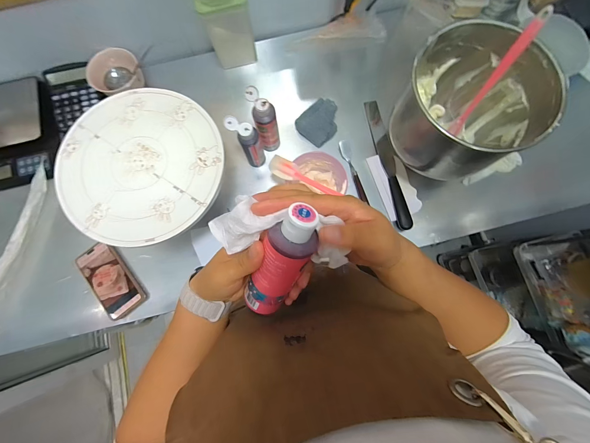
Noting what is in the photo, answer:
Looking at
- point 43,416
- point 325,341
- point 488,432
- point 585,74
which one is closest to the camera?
point 488,432

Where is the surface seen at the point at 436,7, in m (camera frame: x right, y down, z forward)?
(0.364, -0.549, 0.686)

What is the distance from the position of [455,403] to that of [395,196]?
17.91 inches

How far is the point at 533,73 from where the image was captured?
1.493ft

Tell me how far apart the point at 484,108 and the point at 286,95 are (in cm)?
48.0

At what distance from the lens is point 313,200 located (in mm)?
231

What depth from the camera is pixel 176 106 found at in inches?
19.25

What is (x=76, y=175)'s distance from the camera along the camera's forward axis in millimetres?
461

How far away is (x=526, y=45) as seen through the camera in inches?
16.82

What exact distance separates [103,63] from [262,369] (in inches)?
29.72

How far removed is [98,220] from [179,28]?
0.479 metres

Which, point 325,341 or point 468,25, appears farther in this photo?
point 468,25

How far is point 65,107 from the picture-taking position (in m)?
0.631

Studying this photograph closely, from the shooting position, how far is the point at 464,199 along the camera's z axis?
4.261ft

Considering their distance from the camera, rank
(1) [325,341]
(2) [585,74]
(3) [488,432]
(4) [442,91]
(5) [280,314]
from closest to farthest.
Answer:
1. (3) [488,432]
2. (1) [325,341]
3. (5) [280,314]
4. (4) [442,91]
5. (2) [585,74]

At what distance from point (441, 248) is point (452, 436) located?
1456 mm

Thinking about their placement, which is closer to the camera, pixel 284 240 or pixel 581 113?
pixel 284 240

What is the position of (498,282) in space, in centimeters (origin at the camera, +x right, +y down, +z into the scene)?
(78.8, 23.5, 103.4)

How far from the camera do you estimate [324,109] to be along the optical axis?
612mm

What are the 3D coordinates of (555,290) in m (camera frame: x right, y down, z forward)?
(0.753, 0.198, 0.770)

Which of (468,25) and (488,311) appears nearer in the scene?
(488,311)

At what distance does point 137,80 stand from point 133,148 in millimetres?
260

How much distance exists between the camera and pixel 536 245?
0.837 meters
